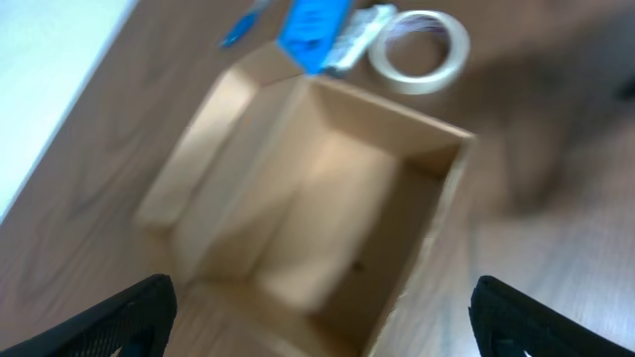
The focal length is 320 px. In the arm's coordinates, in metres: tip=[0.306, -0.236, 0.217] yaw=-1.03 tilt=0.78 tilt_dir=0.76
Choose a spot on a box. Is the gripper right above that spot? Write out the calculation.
Box: at (294, 204)
Going straight down, the gripper lands at: (367, 285)
Gap right in the image: about -0.074 m
Gap up in the image: about 0.081 m
Image right, in the arm's axes = (cos(yaw), sin(yaw)) = (cos(-1.03), sin(-1.03)) = (0.515, -0.857)
Image up, in the arm's axes = (-sin(yaw), cos(yaw)) = (0.857, 0.515)
Move = gap right * image right + gap up * image up = -0.074 * (0.515, -0.857) + 0.081 * (0.857, 0.515) = (0.031, 0.105) m
Goal = tip + move = (0.306, -0.236) + (0.031, 0.105) = (0.337, -0.131) m
Distance to move = sqrt(0.031^2 + 0.105^2) = 0.109 m
Lined up (within 0.02 m)? 0.109 >= 0.02, so no
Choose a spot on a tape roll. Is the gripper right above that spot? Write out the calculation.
Tape roll: at (433, 21)
Going straight down, the gripper lands at: (367, 285)
Gap right in the image: about 0.085 m
Gap up in the image: about 0.289 m
Image right, in the arm's axes = (cos(yaw), sin(yaw)) = (cos(-1.03), sin(-1.03)) = (0.515, -0.857)
Image up, in the arm's axes = (-sin(yaw), cos(yaw)) = (0.857, 0.515)
Move = gap right * image right + gap up * image up = 0.085 * (0.515, -0.857) + 0.289 * (0.857, 0.515) = (0.291, 0.076) m
Goal = tip + move = (0.306, -0.236) + (0.291, 0.076) = (0.597, -0.160) m
Distance to move = sqrt(0.291^2 + 0.076^2) = 0.301 m
Lined up (within 0.02 m)? 0.301 >= 0.02, so no
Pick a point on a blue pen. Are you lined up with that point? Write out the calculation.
Blue pen: at (245, 23)
Going straight down, the gripper lands at: (367, 285)
Gap right in the image: about -0.148 m
Gap up in the image: about 0.323 m
Image right, in the arm's axes = (cos(yaw), sin(yaw)) = (cos(-1.03), sin(-1.03)) = (0.515, -0.857)
Image up, in the arm's axes = (-sin(yaw), cos(yaw)) = (0.857, 0.515)
Move = gap right * image right + gap up * image up = -0.148 * (0.515, -0.857) + 0.323 * (0.857, 0.515) = (0.201, 0.293) m
Goal = tip + move = (0.306, -0.236) + (0.201, 0.293) = (0.507, 0.057) m
Distance to move = sqrt(0.201^2 + 0.293^2) = 0.355 m
Lined up (within 0.02 m)? 0.355 >= 0.02, so no
